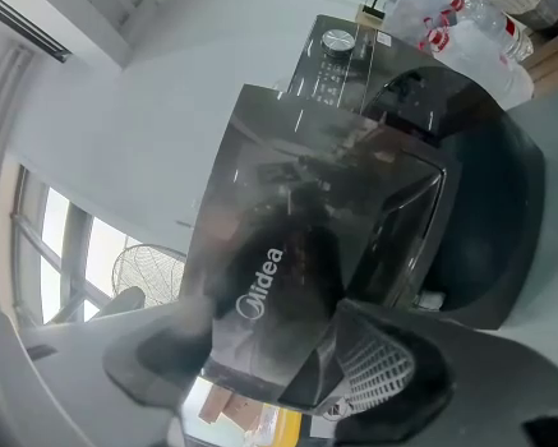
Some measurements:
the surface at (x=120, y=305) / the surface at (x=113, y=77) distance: 191.5 centimetres
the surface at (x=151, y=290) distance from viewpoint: 111.0 centimetres
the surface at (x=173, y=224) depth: 108.3 centimetres
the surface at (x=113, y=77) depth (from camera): 100.9 centimetres
